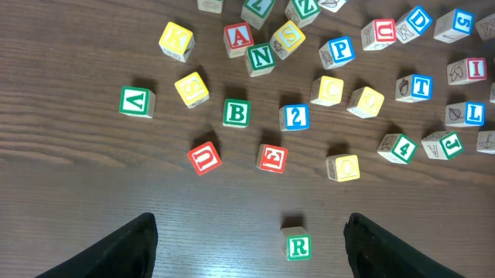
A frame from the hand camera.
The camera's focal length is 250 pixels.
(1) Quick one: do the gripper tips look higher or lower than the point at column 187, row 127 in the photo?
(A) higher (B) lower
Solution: B
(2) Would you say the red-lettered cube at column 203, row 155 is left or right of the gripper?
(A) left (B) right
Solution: A
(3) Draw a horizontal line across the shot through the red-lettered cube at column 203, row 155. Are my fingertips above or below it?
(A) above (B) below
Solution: B
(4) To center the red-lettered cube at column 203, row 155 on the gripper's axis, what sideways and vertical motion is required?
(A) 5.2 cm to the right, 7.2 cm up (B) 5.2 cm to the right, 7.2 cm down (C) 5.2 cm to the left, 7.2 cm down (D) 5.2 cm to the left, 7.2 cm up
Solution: C
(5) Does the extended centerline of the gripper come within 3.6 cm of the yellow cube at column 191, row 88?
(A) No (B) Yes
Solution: A
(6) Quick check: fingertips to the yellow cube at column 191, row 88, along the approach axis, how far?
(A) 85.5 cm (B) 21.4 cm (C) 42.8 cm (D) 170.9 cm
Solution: B
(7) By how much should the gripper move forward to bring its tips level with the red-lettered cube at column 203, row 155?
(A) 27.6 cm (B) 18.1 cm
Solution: B
